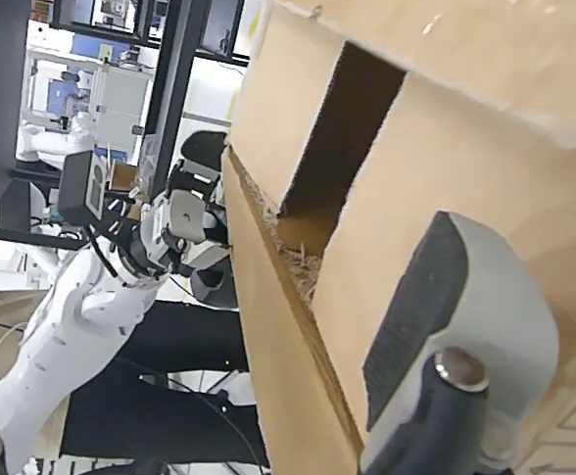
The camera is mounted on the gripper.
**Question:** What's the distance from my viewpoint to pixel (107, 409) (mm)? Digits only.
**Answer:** 825

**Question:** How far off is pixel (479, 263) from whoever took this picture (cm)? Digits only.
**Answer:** 9.3

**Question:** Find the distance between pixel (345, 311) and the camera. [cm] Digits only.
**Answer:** 20.7

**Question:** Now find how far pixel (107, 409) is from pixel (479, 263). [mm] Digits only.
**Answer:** 874

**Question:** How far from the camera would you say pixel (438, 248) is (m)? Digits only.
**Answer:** 0.102

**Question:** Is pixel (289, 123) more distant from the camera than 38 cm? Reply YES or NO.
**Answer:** NO.

